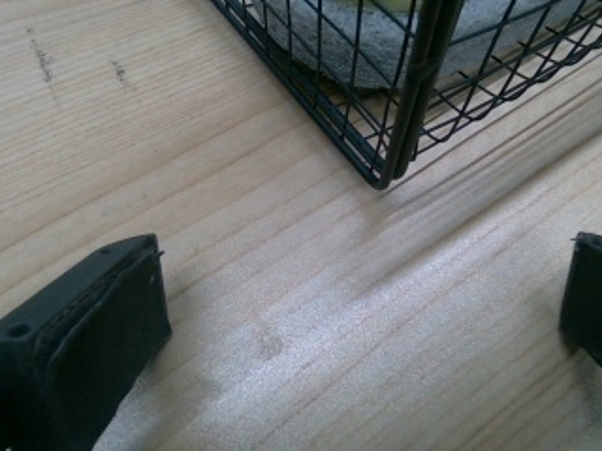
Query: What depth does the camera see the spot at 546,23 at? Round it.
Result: It's roughly 0.13 meters from the lens.
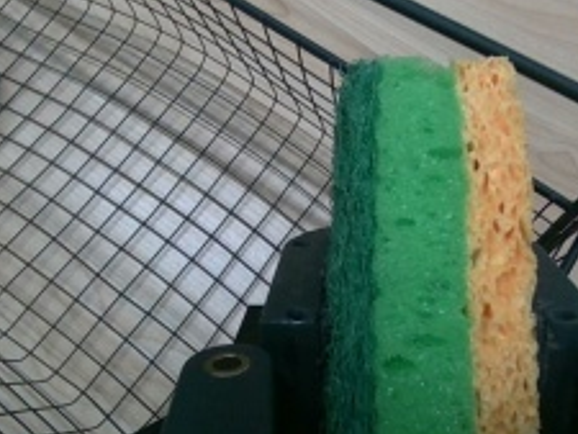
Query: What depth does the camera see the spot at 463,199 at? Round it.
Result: It's roughly 0.07 meters from the lens.
